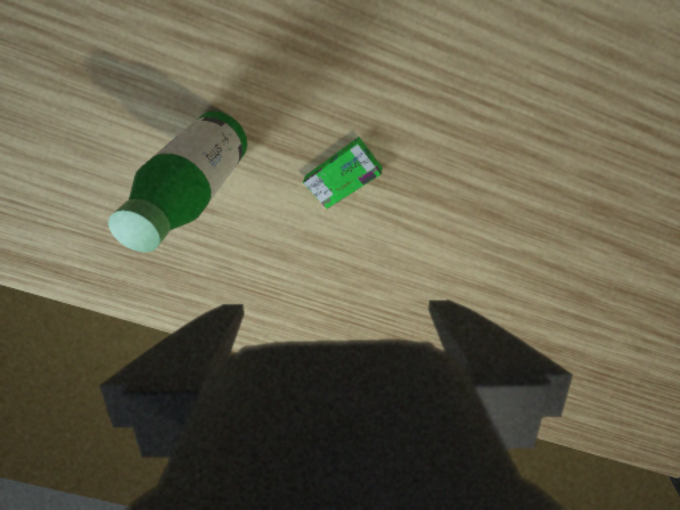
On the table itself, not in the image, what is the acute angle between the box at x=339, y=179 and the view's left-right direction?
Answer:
39°
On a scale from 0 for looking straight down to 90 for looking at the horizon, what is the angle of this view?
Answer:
40°
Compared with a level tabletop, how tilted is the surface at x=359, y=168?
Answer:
0°
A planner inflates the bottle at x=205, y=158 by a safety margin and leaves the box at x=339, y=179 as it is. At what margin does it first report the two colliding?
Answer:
56 millimeters
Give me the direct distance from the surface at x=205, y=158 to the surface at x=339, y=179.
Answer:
113 millimeters
